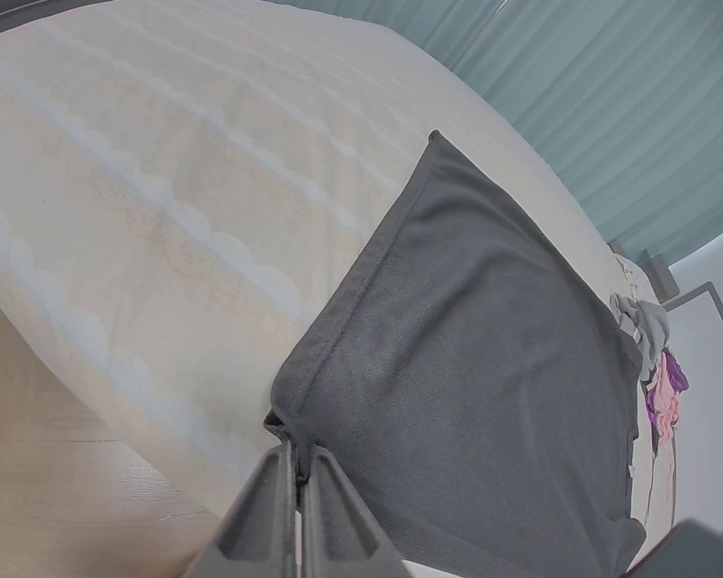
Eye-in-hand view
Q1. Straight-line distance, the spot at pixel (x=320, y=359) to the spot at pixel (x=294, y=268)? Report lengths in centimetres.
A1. 5.2cm.

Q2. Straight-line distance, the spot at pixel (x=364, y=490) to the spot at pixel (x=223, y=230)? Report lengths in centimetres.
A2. 14.5cm.

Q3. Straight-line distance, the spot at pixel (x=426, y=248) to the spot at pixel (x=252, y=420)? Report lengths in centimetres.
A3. 16.6cm.

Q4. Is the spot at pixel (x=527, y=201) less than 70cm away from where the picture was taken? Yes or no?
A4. Yes.

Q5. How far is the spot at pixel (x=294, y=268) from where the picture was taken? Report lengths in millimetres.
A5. 149mm.

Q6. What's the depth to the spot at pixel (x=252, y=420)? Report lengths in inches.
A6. 4.2in.

